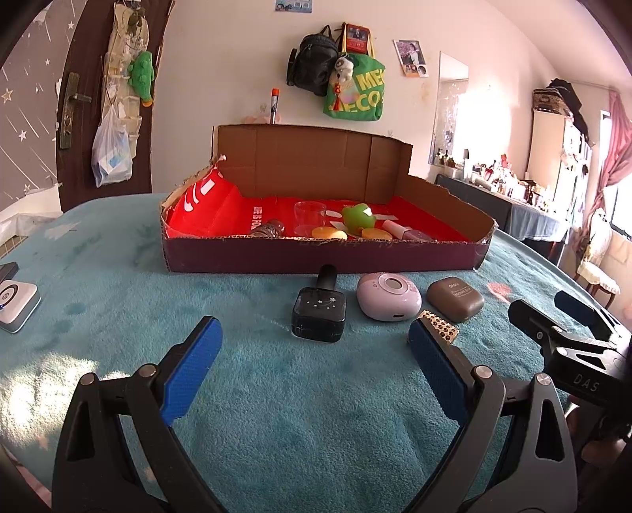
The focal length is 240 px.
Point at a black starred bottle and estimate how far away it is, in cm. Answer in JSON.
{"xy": [319, 316], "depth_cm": 14.8}
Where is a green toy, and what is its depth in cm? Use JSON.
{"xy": [358, 216], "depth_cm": 30.2}
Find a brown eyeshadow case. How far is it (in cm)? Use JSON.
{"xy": [455, 300], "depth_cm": 17.6}
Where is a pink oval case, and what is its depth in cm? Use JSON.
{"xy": [389, 296], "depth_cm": 16.9}
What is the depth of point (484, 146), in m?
1.458
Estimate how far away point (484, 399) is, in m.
0.050
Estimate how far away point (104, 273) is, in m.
0.176
